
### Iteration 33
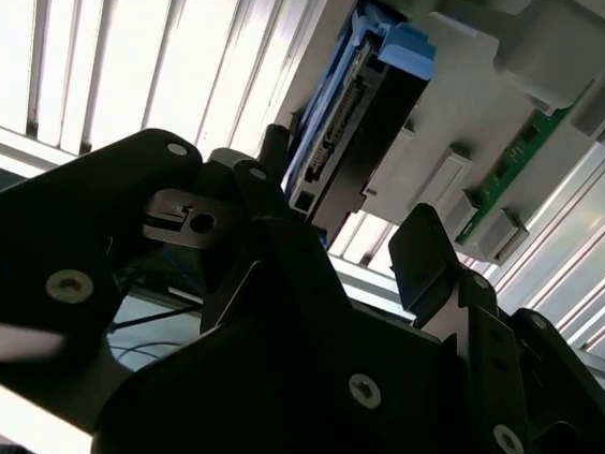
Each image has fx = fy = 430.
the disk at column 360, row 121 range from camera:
139 millimetres
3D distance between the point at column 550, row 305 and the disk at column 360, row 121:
329 millimetres
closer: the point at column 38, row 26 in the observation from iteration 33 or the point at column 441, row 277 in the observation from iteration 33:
the point at column 441, row 277 in the observation from iteration 33

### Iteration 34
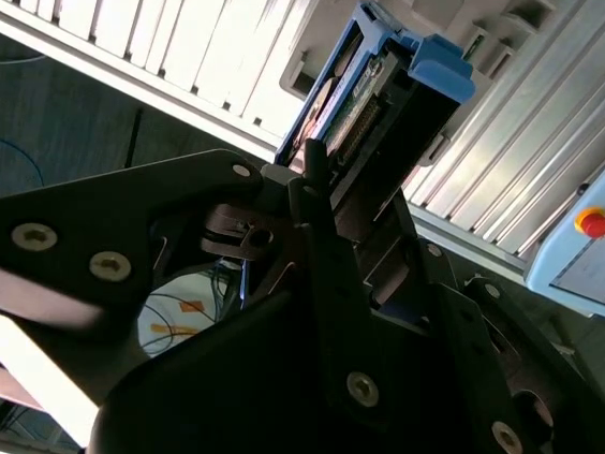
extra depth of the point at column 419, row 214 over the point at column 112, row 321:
489 millimetres
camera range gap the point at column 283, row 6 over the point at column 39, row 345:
366 millimetres
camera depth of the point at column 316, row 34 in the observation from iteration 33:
261 millimetres

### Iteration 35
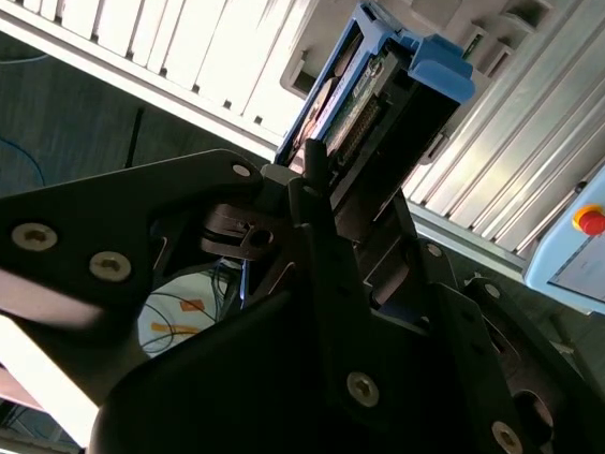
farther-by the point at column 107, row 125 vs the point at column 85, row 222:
1329 millimetres

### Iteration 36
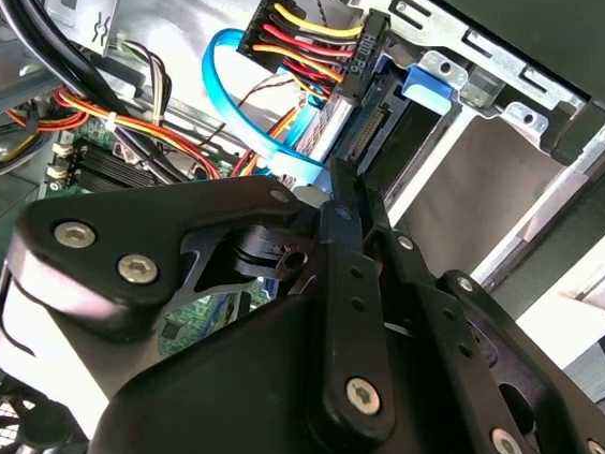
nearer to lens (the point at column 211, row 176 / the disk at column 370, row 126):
the disk at column 370, row 126
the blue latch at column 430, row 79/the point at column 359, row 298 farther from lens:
the blue latch at column 430, row 79
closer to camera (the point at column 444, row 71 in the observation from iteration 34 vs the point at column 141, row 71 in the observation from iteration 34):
the point at column 444, row 71 in the observation from iteration 34
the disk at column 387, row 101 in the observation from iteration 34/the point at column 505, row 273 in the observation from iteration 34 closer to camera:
the disk at column 387, row 101 in the observation from iteration 34
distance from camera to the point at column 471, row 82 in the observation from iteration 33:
267 millimetres
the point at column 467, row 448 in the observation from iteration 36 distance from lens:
64 millimetres
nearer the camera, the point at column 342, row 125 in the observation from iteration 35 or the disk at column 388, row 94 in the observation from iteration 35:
the disk at column 388, row 94 in the observation from iteration 35
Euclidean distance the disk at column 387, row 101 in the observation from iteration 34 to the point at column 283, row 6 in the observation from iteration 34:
366 millimetres
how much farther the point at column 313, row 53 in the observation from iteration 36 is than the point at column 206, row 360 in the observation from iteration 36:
68 millimetres
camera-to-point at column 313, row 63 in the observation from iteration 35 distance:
459 millimetres
